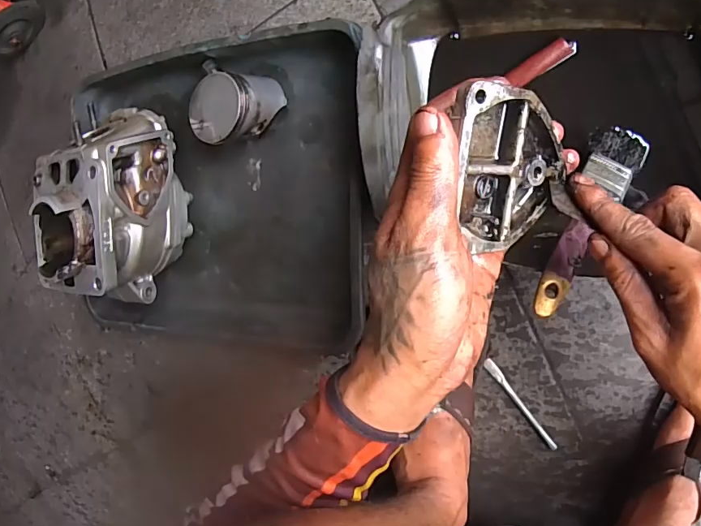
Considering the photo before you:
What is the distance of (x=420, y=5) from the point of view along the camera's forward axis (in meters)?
0.32

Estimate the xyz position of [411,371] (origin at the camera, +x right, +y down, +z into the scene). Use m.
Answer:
(0.026, 0.046, 0.211)

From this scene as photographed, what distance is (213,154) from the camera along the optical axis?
47.4 cm

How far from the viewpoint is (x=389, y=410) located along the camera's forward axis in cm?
22.3

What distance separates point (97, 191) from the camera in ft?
1.20

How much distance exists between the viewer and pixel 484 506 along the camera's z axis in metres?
0.46

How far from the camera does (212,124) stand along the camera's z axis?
42.0 cm

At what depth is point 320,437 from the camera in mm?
240

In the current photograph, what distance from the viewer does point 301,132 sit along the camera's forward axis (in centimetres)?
43.4

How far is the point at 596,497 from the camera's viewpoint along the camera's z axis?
0.42 m
